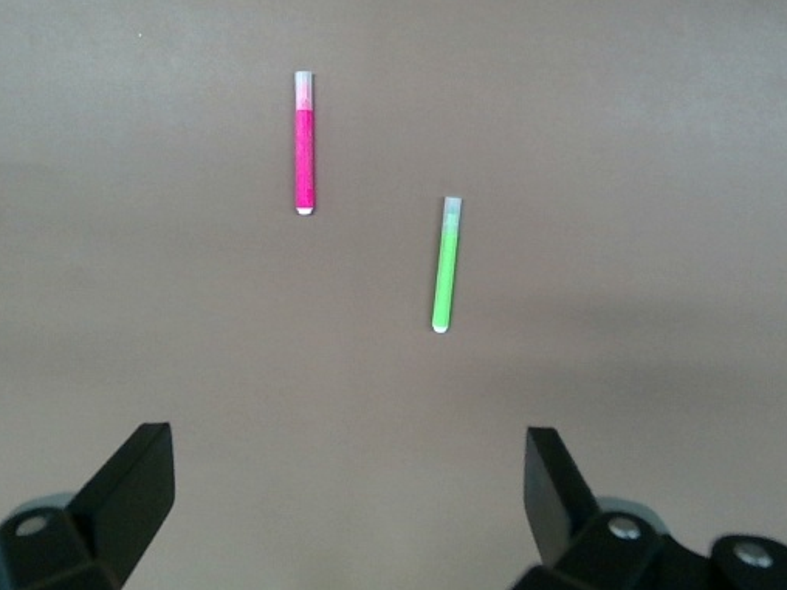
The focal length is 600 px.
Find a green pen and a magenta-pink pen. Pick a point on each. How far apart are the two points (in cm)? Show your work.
Green pen: at (451, 205), depth ≈ 57.3 cm
Magenta-pink pen: at (304, 78), depth ≈ 55.6 cm
Gap across the image ≈ 18.1 cm
Depth gap = 57.3 - 55.6 = 1.7 cm
Straight-line distance = sqrt(gap across the image^2 + depth gap^2) = sqrt(18.1^2 + 1.7^2) = 18.2 cm
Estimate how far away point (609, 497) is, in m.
0.612
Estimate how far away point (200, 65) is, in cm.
55.9
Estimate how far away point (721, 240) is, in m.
0.588
